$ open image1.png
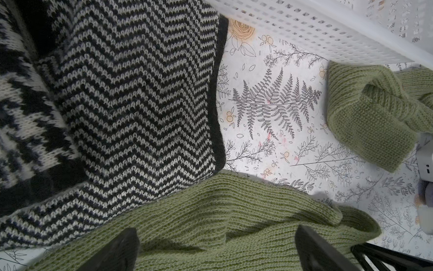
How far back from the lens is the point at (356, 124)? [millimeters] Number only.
290

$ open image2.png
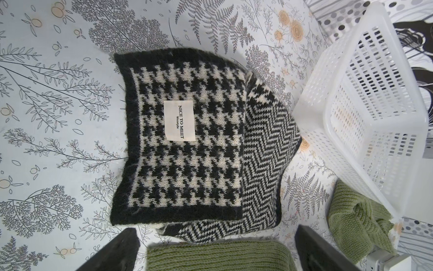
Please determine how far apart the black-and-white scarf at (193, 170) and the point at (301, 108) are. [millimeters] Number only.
241

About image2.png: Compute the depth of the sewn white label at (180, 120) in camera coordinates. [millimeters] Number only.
212

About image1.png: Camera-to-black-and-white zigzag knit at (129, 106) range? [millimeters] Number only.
148

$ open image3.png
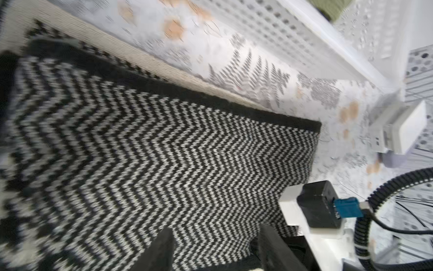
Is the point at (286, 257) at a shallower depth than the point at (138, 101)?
Yes

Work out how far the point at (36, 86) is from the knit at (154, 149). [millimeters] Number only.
100

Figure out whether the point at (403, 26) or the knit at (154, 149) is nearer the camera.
knit at (154, 149)

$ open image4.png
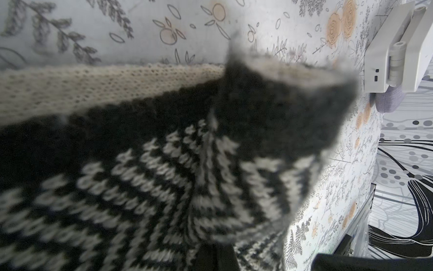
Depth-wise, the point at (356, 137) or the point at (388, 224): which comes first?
point at (356, 137)

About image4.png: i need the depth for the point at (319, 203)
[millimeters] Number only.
238

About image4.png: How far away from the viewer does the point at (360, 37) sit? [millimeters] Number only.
215

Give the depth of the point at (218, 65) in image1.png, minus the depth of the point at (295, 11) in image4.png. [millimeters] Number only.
77

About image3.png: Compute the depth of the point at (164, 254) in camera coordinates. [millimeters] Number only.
76

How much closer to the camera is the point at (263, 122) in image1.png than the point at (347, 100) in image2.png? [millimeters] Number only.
200

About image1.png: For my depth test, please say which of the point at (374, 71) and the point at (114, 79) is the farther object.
point at (374, 71)

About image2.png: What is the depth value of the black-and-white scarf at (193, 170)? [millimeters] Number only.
212

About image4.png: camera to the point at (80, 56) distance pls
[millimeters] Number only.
61

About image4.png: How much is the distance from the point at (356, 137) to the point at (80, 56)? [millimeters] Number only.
364

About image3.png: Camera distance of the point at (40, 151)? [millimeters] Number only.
130

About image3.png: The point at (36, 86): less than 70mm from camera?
No

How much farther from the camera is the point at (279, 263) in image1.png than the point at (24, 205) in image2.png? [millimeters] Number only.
70

